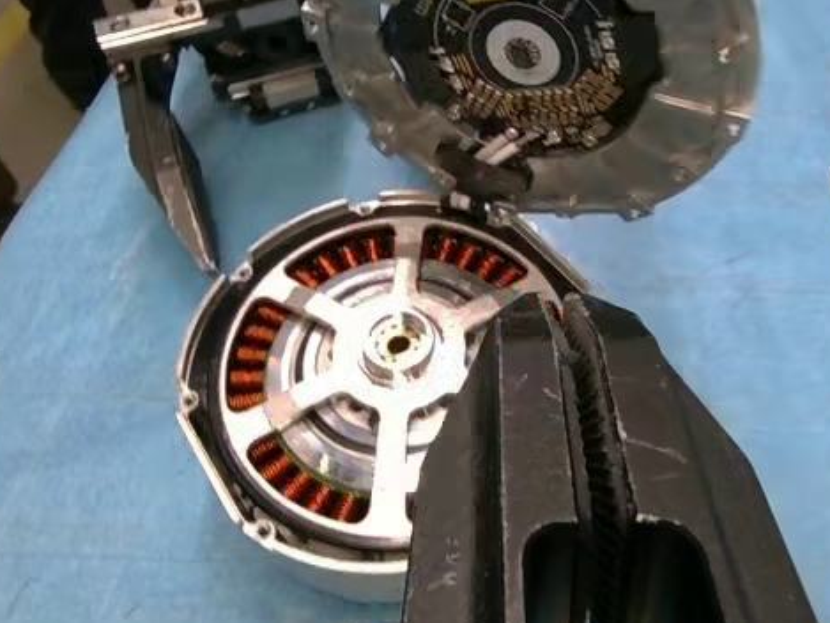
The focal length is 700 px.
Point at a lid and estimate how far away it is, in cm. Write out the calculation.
Position in the image: (530, 13)
Edge pixels: (305, 13), (756, 25)
Size in the image = √((756 - 305)² + (25 - 13)²) = 451 px
True size ≈ 8.6 cm
Depth = focal length × true size / size in the image = 700 × 8.6 / 451 = 13.3 cm
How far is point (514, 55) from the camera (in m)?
0.143
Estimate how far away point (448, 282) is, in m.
0.164
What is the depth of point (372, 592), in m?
0.138
